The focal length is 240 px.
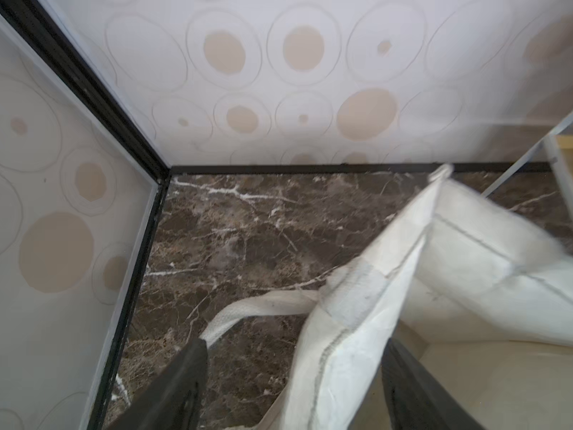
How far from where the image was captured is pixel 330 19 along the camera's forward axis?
12.05 inches

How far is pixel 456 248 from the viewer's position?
16.6cm

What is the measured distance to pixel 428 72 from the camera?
35.8 centimetres

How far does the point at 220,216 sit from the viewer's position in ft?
1.544

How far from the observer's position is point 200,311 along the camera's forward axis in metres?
0.397

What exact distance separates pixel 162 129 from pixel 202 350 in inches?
18.81

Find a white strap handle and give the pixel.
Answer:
(251,309)

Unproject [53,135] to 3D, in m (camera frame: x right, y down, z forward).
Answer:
(-0.325, -0.104, 0.347)

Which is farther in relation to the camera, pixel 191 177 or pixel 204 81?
pixel 191 177

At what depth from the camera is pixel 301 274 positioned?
411mm

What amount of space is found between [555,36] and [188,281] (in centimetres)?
63.3

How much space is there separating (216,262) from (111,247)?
193 mm

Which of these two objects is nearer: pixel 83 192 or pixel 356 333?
pixel 356 333

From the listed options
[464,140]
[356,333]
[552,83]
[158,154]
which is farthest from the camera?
[158,154]

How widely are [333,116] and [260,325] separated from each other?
14.07 inches

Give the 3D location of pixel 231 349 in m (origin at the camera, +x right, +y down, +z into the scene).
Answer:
(-0.083, 0.192, 0.370)

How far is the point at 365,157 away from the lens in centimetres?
51.3

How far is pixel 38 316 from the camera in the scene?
12.76 inches
